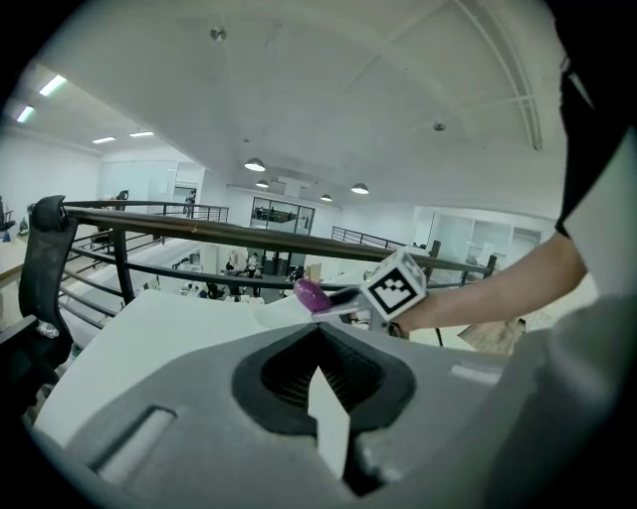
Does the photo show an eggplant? yes
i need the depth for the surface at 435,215 15.0 feet
